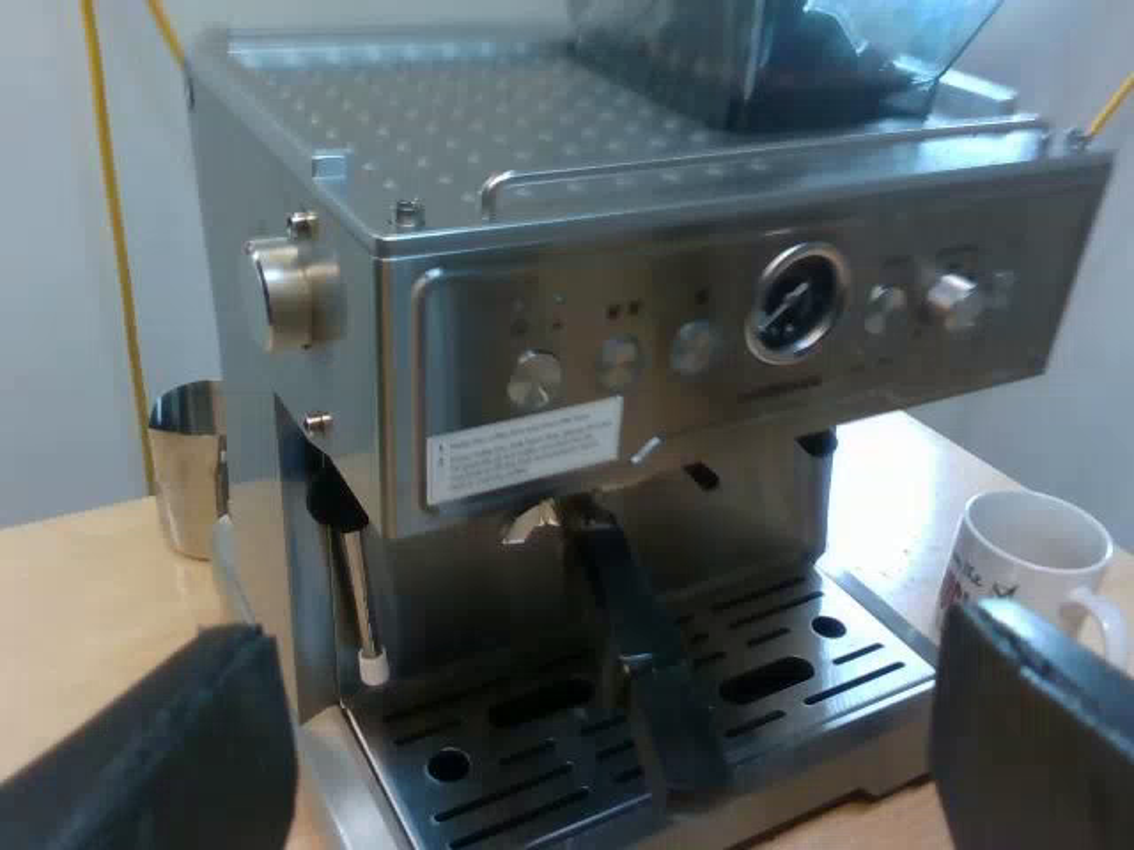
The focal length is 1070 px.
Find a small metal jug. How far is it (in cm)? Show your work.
Pixel: (186, 464)
Edge pixels: (182, 384), (197, 560)
Size in pixels = √((197 − 182)² + (560 − 384)²) = 177 px
Physical size ≈ 11.0 cm
Depth = focal length × physical size / size in pixels = 1070 × 11.0 / 177 = 66.5 cm
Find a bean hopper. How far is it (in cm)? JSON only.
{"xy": [780, 54], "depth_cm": 38.1}
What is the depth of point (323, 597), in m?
0.47
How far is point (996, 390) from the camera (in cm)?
163.4
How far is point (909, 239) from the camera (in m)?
0.38
